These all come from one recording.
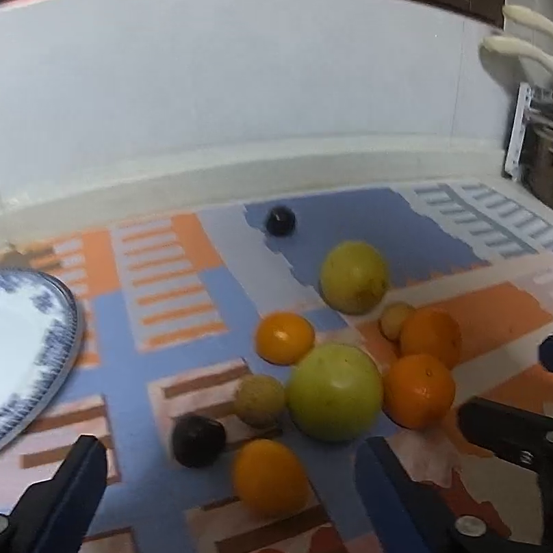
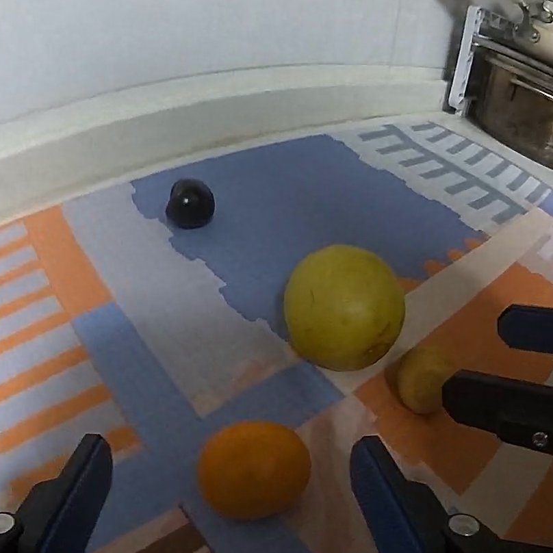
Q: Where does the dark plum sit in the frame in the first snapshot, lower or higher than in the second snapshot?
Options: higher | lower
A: lower
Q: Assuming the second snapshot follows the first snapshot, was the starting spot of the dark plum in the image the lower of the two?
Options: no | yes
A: yes
